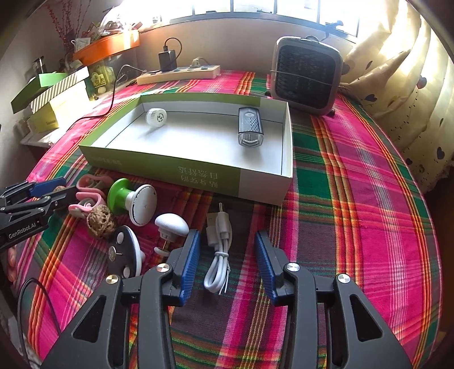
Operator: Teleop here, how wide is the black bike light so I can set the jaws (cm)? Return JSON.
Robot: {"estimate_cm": 2.6}
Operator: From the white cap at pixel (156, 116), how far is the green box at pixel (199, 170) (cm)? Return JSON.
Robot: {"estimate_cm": 13.7}
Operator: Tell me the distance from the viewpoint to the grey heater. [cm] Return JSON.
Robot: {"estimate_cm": 21.5}
